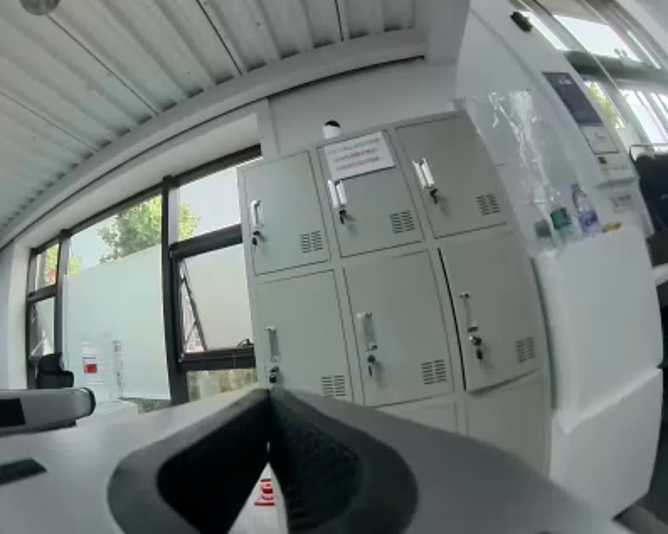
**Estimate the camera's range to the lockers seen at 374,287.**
About 77.7 centimeters from the camera.

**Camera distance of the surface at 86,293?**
Maybe 180.2 centimeters.

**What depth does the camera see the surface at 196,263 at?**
That's 175.1 centimeters.

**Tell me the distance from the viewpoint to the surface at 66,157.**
The camera is 140.8 centimeters from the surface at 66,157.

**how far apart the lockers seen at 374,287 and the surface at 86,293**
About 279.8 centimeters apart.

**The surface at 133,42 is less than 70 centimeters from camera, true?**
no

